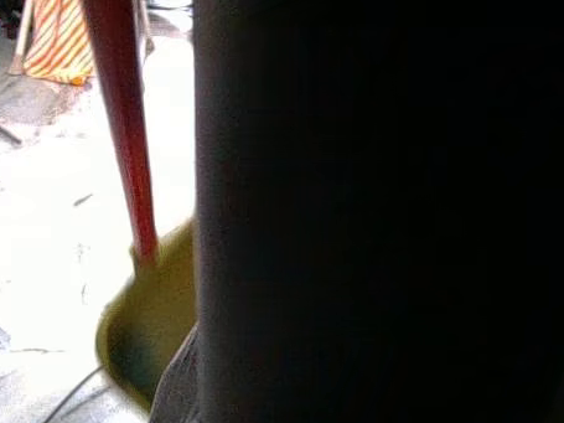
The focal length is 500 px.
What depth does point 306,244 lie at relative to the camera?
62 millimetres

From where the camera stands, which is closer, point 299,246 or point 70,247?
point 299,246

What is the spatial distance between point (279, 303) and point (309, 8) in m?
0.035

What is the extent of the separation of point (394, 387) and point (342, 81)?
38 mm

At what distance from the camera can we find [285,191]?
61mm

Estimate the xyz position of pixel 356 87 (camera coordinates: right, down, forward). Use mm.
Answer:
(8, -14, 57)

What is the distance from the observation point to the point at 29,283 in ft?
3.571

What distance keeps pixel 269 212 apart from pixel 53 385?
3.252ft

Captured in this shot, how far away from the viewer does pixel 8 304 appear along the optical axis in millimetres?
1030

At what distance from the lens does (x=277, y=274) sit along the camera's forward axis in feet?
0.211

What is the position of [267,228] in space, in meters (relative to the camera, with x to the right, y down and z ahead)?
(-0.002, 0.002, 0.063)

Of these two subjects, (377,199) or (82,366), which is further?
(82,366)

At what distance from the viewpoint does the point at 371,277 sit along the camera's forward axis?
0.199ft

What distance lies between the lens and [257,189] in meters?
0.062

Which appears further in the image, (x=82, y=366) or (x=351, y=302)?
(x=82, y=366)

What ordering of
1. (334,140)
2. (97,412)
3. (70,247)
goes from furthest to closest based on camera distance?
(70,247)
(97,412)
(334,140)

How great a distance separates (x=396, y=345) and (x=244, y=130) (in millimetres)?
32

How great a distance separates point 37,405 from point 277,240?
97.3 centimetres

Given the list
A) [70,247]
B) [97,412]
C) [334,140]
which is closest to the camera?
[334,140]

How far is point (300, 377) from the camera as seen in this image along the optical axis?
6.7cm

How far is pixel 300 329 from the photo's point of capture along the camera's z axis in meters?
0.065

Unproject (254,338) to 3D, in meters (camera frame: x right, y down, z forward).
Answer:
(-0.004, 0.018, 0.069)
